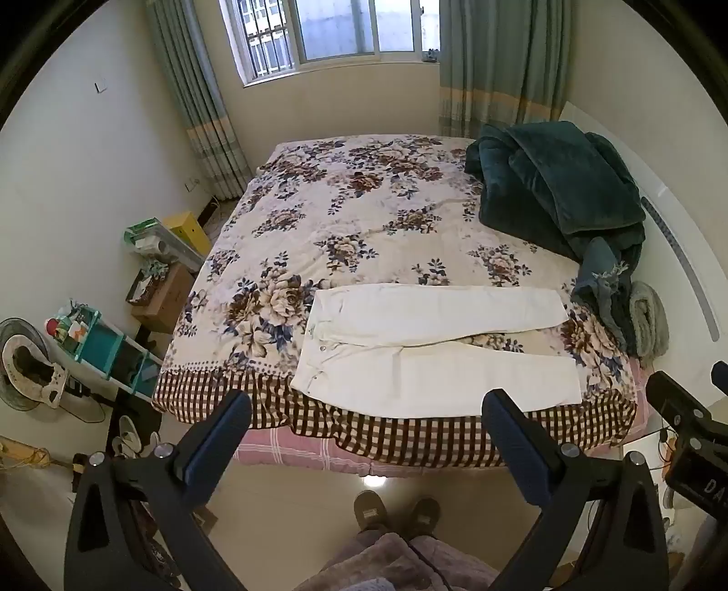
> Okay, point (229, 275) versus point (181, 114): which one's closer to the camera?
point (229, 275)
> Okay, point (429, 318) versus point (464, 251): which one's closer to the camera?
point (429, 318)
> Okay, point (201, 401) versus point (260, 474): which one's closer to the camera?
point (201, 401)
